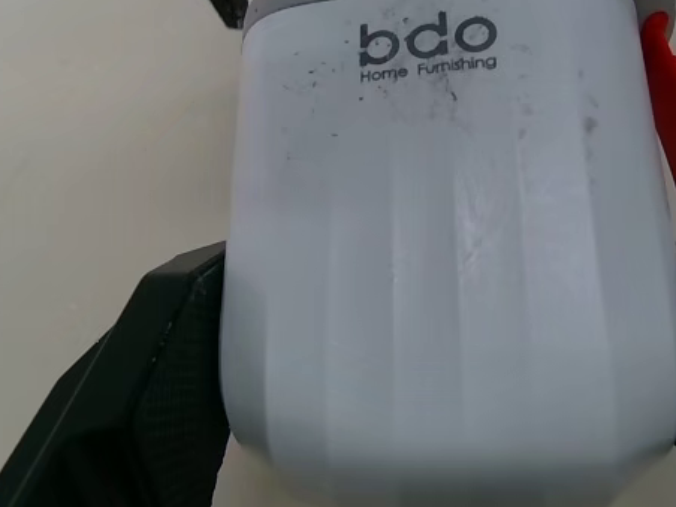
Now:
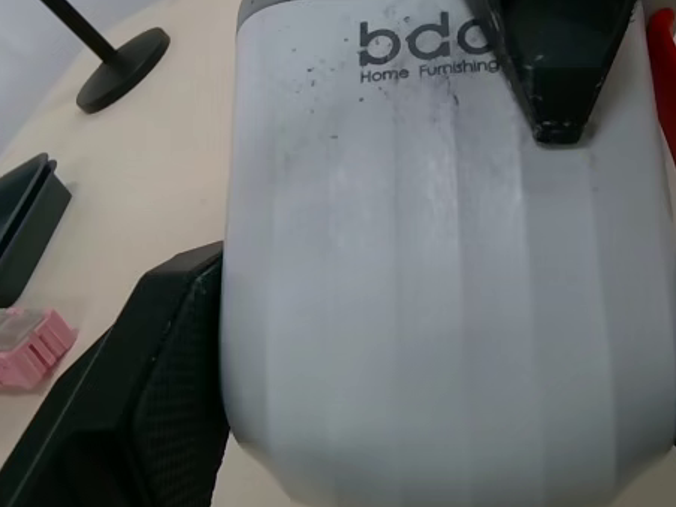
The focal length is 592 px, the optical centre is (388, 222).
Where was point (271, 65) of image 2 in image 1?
moved
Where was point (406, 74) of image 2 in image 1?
moved
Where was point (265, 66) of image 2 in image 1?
moved
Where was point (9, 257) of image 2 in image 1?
out of view
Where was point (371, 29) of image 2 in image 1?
moved
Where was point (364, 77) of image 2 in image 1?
moved
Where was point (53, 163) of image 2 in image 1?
out of view
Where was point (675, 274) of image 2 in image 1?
on the gripper
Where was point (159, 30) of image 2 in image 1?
out of view
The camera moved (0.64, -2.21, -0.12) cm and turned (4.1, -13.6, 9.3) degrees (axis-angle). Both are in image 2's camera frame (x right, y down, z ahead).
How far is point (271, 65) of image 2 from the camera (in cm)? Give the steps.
In image 1: it moved, so can't triangulate
Estimated depth: about 8.7 cm
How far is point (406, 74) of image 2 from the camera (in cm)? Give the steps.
In image 1: it moved, so can't triangulate
Estimated depth: about 7.9 cm
